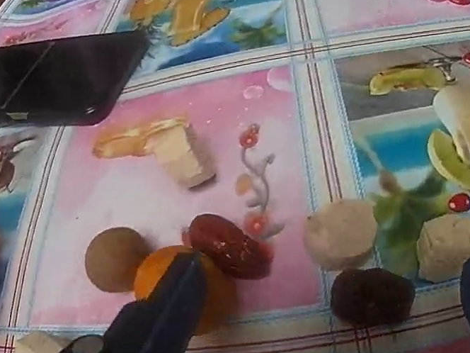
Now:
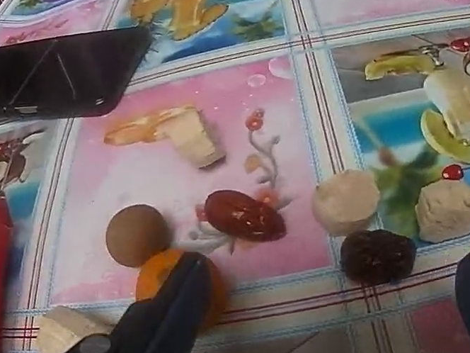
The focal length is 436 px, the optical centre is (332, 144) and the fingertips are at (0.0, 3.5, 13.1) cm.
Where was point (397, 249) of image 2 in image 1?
[394, 290]
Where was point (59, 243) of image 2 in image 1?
[42, 259]
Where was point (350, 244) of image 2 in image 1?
[342, 282]
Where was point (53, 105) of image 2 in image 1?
[45, 112]
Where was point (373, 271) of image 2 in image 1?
[366, 313]
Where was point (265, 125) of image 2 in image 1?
[259, 142]
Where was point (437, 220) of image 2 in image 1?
[439, 258]
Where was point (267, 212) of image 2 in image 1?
[254, 241]
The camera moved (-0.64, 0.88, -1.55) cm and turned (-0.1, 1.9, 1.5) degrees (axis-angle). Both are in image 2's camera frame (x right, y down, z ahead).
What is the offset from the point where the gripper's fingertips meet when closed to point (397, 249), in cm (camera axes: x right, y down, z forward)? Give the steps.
Same point in image 1: (394, 290)
Lens distortion: too large to triangulate
Estimated depth ≈ 14.3 cm
Right of the camera = (x - centre x) · depth / focal length = (397 - 332) · 14.3 / 436 = 2.1 cm
Down from the camera = (y - centre y) · depth / focal length = (249 - 144) · 14.3 / 436 = 3.4 cm
Offset = (right, down, depth) - fingertips = (2.1, 3.4, 14.3) - (0.0, 3.5, 13.1) = (2.1, -0.1, 1.2) cm
Between the fingers? maybe
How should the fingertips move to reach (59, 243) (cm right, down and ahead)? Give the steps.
Same point in image 1: (42, 259)
Lens distortion: too large to triangulate
Estimated depth ≈ 16.8 cm
Right of the camera ≈ -12.5 cm
Down from the camera ≈ 4.5 cm
Offset = (right, down, depth) - fingertips = (-12.5, 4.5, 16.8) - (0.0, 3.5, 13.1) = (-12.5, 1.0, 3.7) cm
Between the fingers? no
